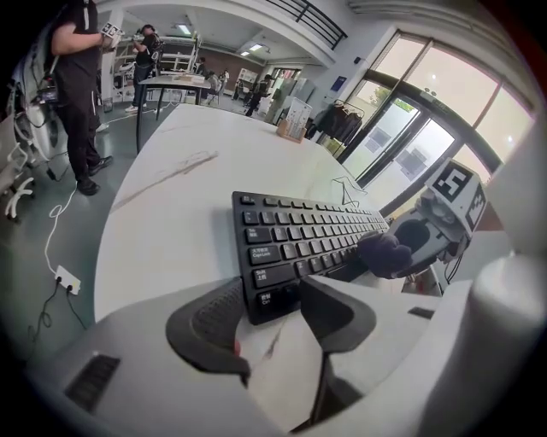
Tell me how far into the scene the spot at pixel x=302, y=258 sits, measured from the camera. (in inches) About 5.0 in.
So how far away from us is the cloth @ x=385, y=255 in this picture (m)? The cloth @ x=385, y=255 sits about 0.122 m away.
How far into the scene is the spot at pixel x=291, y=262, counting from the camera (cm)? Roughly 11.8 cm.
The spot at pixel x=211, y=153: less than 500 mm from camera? Yes.
